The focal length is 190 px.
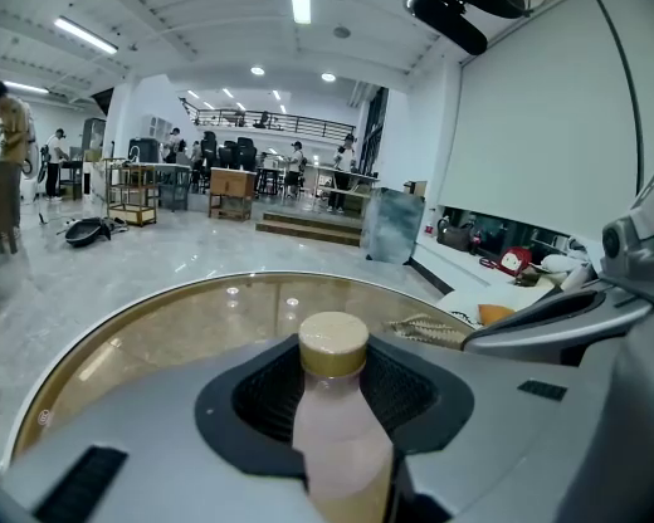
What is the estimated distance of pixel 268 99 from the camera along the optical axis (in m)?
3.686

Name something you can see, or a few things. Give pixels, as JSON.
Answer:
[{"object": "container", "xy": [340, 449]}, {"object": "matt tan cap", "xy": [335, 342]}]

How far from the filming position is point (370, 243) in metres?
2.006

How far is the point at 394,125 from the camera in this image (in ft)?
9.057

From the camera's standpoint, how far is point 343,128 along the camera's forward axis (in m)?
4.152

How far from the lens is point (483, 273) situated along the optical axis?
1.054m

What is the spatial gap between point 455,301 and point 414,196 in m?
1.351

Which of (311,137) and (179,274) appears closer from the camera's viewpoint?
(179,274)

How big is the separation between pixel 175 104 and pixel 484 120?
634.2cm

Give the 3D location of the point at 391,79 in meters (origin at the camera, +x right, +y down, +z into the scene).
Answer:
(1.032, -2.836, 2.126)

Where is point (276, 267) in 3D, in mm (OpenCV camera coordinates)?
(-395, 47, 1450)

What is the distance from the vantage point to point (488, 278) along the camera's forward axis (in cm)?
101.5

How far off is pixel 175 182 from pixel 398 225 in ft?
11.003

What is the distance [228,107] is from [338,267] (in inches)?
213.54

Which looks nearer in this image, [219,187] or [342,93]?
[219,187]

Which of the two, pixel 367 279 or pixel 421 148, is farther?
pixel 421 148

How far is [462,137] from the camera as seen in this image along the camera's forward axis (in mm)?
1433

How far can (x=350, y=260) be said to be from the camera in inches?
74.34
